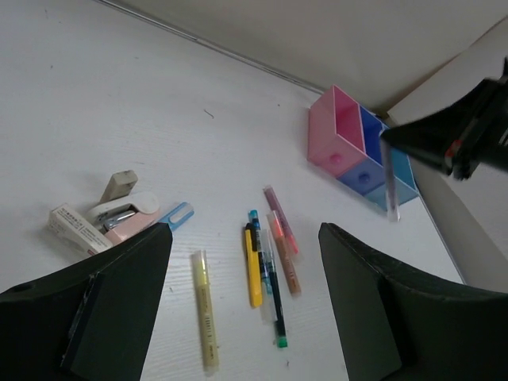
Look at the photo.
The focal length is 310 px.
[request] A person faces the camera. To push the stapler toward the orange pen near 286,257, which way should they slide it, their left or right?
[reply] Left
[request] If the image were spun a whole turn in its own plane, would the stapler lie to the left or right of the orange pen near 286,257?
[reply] Left
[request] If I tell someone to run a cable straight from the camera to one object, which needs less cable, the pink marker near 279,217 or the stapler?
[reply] The stapler
